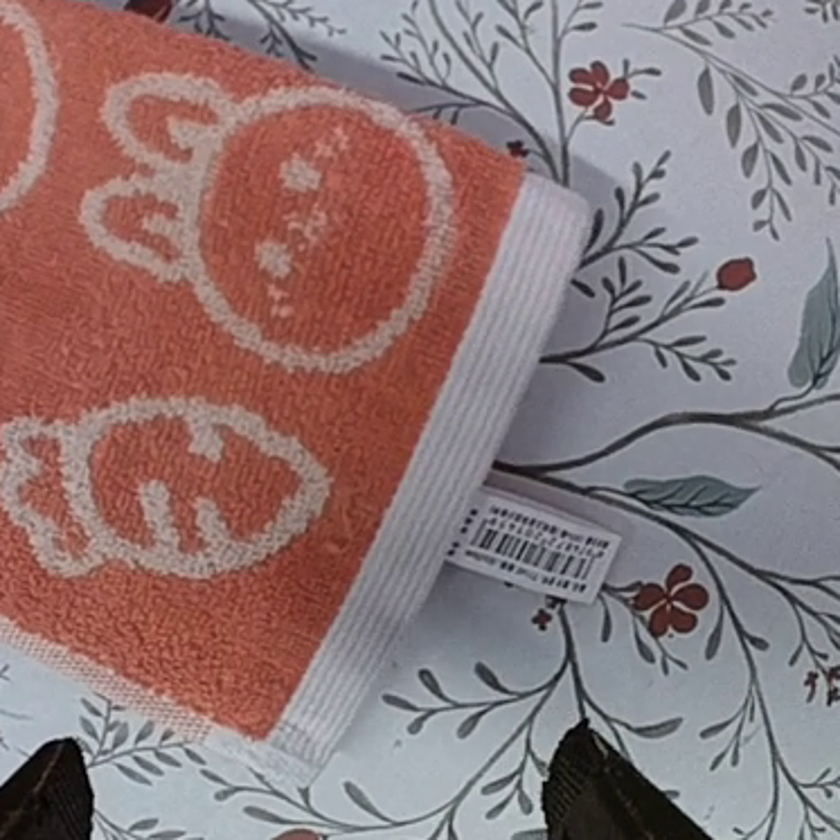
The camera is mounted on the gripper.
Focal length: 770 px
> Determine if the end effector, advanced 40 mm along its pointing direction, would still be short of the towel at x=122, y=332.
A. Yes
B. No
A
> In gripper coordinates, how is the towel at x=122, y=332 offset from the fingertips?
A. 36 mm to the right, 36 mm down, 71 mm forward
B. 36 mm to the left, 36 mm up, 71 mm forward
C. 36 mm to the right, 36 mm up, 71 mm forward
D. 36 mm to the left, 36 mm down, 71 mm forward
B
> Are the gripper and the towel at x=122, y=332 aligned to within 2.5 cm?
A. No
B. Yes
A
